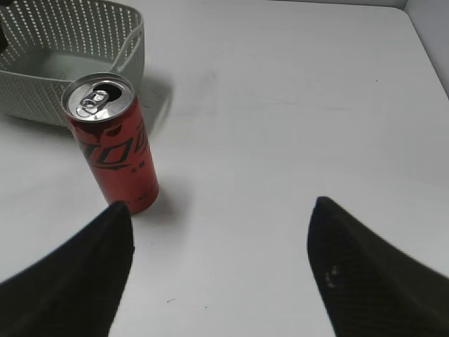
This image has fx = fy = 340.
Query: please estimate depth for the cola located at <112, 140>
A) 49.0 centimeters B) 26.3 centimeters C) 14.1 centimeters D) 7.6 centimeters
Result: B
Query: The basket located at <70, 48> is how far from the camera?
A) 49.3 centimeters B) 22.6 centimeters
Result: A
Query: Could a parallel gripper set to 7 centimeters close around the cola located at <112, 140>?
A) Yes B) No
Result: A
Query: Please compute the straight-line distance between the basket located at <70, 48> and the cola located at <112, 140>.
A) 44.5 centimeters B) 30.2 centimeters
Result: B
